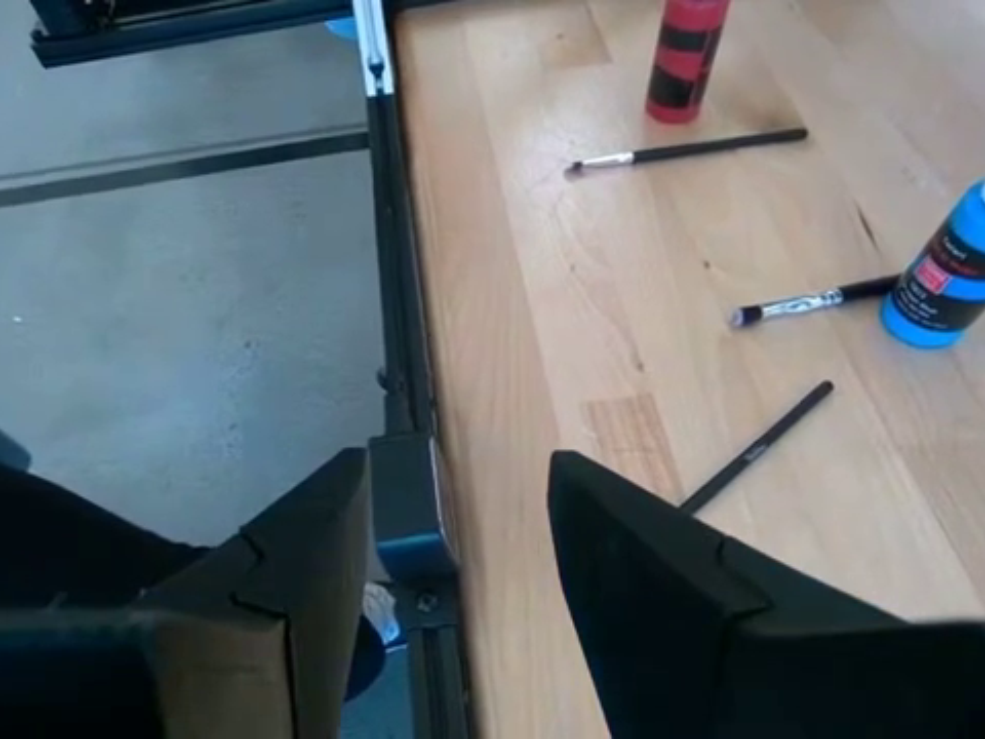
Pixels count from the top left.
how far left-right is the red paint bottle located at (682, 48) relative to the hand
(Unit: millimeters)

That's 146 millimeters to the right.

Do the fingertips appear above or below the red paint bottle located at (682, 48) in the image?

The fingertips appear below the red paint bottle located at (682, 48) in the image.

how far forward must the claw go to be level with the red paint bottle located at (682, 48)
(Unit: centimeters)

Something like 32 centimeters.

